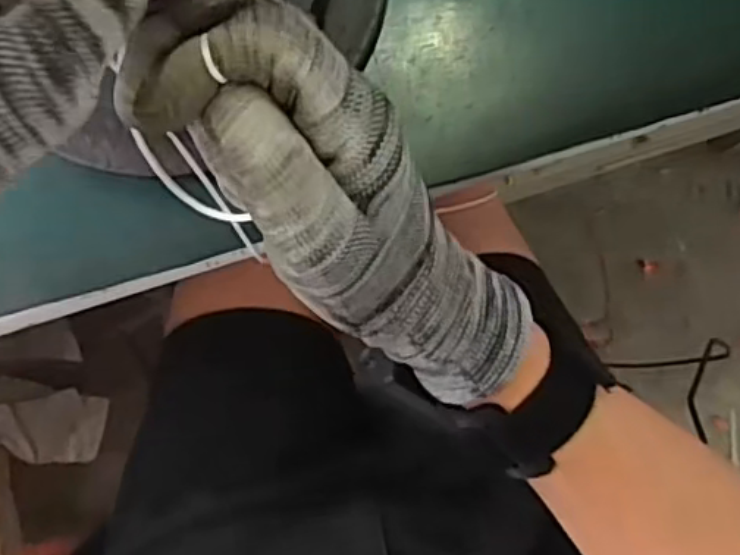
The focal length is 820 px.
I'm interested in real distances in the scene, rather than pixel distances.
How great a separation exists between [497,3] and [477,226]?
22.8cm

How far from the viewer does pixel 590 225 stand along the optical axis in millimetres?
1042

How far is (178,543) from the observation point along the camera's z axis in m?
0.48

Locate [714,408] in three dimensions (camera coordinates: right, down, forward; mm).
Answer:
(437, 156, 1087)

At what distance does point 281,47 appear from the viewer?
20.0cm

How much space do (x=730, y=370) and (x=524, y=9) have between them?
83.8cm

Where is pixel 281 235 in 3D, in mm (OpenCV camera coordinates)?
(-24, -13, 223)

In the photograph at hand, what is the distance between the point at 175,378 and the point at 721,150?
0.79 meters

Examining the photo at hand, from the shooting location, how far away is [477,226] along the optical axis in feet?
1.89

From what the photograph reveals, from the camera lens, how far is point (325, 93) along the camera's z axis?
0.693ft

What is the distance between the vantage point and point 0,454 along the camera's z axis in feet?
3.40

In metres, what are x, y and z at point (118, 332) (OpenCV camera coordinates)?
(-0.310, 0.059, 1.037)

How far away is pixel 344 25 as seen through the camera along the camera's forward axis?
346 mm

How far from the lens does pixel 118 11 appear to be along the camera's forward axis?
0.17 metres

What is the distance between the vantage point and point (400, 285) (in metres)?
0.25
